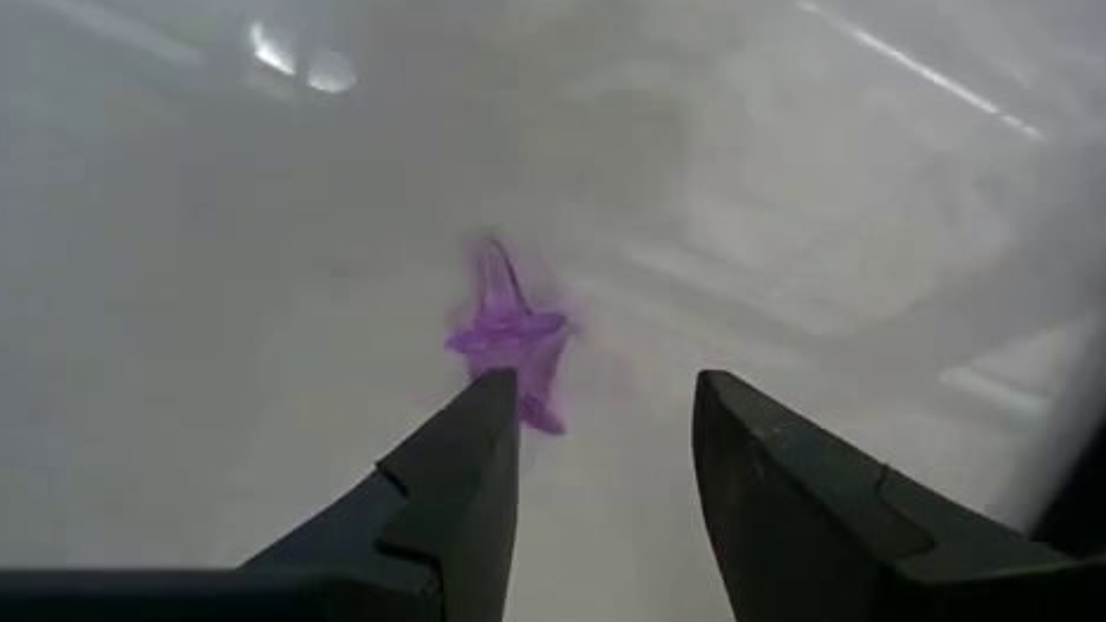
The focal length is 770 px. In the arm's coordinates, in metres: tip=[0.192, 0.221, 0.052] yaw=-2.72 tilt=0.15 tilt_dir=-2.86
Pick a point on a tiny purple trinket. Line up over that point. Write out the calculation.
Tiny purple trinket: at (512, 335)
Spot straight below the gripper: (566, 287)
Error right in the image ≈ -0.011 m
Error up in the image ≈ -0.010 m
Image right, in the arm's axes = (cos(yaw), sin(yaw)) = (cos(-2.72), sin(-2.72)) = (-0.912, -0.409)
Image up, in the arm's axes = (-sin(yaw), cos(yaw)) = (0.409, -0.912)
Move = error right * image right + error up * image up = -0.011 * (-0.912, -0.409) + (-0.010) * (0.409, -0.912) = (0.006, 0.014) m
Target = tip + move = (0.192, 0.221) + (0.006, 0.014) = (0.198, 0.235) m
Distance to move = sqrt(0.006^2 + 0.014^2) = 0.015 m
Lined up before moving (within 0.02 m)? 0.015 < 0.02, so yes
